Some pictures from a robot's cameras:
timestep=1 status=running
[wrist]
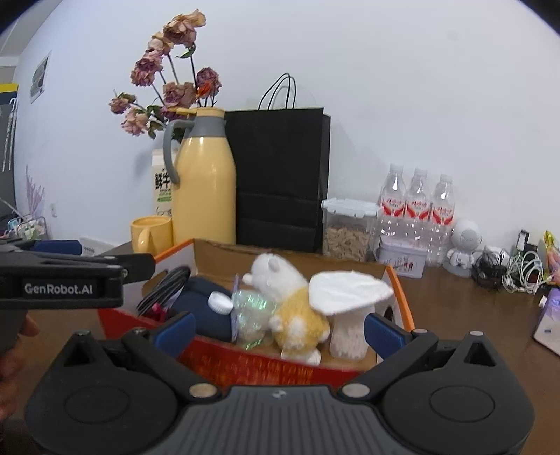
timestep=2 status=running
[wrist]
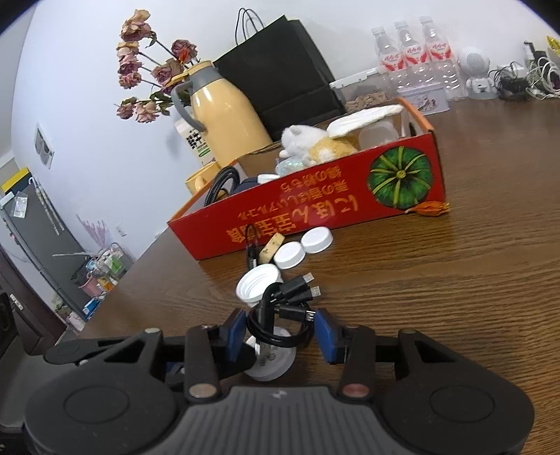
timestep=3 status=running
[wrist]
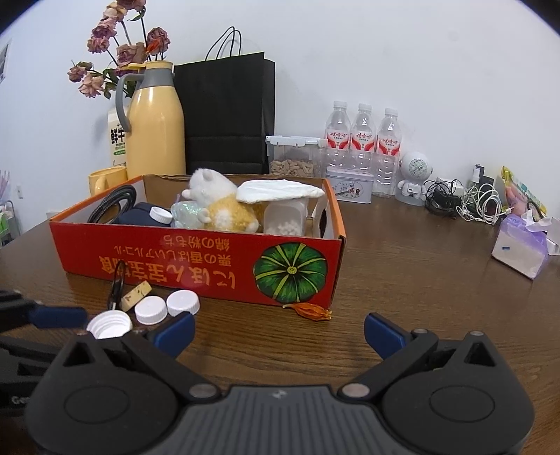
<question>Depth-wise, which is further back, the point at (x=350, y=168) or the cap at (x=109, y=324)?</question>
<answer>point at (x=350, y=168)</answer>
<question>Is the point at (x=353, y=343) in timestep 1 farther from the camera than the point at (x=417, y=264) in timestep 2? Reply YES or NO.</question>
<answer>YES</answer>
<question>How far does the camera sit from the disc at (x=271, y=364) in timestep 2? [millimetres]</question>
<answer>141</answer>
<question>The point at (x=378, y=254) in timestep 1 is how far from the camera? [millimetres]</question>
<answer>532</answer>
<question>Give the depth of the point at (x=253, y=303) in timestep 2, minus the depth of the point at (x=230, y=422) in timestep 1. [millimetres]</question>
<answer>172</answer>
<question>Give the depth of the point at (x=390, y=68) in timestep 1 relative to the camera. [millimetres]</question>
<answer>482</answer>
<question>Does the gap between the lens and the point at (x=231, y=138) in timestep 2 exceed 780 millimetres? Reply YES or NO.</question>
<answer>NO</answer>
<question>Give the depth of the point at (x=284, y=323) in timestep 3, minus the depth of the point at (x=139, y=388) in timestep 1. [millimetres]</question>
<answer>162</answer>
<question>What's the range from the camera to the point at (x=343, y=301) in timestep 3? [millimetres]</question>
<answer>241</answer>
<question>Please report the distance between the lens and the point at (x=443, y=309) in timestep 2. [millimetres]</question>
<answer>135</answer>
